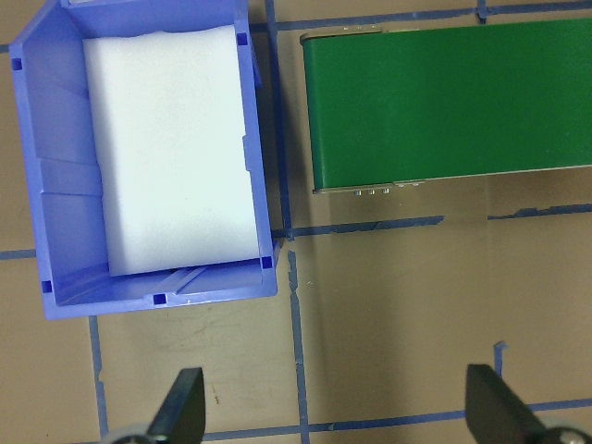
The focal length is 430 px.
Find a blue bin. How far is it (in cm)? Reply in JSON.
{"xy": [79, 287], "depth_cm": 41.0}
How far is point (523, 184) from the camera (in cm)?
50.1
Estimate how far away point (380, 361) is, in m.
0.513
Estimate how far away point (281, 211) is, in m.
0.502
